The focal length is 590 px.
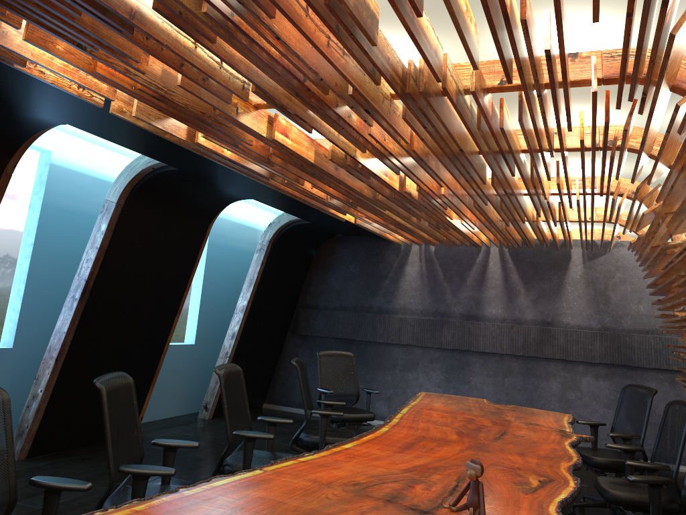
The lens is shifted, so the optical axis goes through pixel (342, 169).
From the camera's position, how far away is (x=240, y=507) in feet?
8.48

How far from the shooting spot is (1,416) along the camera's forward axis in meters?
2.76

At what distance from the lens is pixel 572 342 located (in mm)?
8731

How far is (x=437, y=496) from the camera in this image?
9.76 ft

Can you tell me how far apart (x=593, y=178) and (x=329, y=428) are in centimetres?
346

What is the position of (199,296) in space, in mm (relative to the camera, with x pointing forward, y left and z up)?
(9562, 2328, -2061)

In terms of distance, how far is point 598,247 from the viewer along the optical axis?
8.95m

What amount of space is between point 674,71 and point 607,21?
0.80 m

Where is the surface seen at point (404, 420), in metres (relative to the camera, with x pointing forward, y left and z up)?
(5.17, -0.55, -2.21)

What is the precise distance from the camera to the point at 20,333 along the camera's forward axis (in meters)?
6.51

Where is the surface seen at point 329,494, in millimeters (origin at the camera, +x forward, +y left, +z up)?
(2869, 64, -1587)

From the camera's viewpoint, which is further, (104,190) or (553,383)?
(553,383)

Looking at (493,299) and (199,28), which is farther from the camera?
(493,299)

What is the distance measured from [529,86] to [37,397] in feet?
18.8

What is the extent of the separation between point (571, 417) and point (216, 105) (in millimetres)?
5003

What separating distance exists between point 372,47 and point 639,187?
10.0ft

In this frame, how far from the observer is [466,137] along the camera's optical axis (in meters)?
4.47

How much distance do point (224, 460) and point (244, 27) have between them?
324cm

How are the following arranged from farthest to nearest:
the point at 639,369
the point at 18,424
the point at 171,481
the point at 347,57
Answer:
the point at 639,369
the point at 18,424
the point at 171,481
the point at 347,57

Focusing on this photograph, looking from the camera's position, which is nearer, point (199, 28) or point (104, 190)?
point (199, 28)

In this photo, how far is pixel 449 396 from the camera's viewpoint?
282 inches

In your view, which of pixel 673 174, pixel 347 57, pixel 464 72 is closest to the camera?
pixel 347 57

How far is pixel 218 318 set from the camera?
32.7 feet
